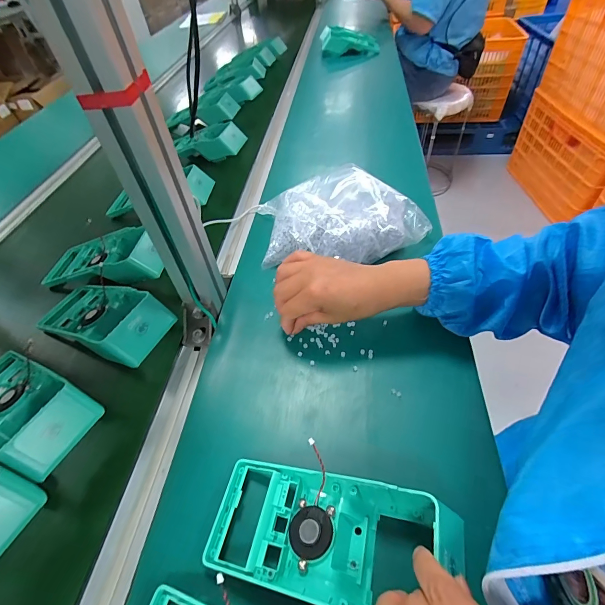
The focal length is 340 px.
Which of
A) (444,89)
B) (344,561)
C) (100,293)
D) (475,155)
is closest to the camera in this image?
(344,561)

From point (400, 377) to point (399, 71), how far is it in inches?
43.95

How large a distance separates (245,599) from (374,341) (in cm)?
26.0

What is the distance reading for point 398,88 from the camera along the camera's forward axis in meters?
1.018

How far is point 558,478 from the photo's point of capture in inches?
7.09

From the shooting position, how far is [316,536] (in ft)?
0.851

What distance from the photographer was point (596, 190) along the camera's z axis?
139.7 cm

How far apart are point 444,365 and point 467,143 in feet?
7.110

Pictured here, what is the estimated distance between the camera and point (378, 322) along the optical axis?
0.418m

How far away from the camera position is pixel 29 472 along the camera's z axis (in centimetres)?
30.5

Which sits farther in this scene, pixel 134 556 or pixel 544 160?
pixel 544 160

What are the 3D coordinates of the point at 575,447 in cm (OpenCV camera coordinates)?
(14.2, 7.6, 17.9)

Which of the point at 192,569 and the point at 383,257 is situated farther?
the point at 383,257

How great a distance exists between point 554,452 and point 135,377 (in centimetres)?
39.8

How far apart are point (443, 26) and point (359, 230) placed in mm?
1358

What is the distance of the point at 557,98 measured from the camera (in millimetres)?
1558

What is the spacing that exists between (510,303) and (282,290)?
0.232 meters

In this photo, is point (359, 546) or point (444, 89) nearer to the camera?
point (359, 546)

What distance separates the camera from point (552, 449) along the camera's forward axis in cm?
18.5

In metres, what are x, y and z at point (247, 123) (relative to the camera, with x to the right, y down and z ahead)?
(-0.124, -0.404, 0.774)

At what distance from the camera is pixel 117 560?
284mm

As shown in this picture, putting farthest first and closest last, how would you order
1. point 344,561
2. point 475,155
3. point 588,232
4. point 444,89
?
point 475,155 → point 444,89 → point 588,232 → point 344,561

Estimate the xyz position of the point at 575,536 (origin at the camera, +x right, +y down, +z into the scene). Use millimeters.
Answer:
(134, 114, 167)
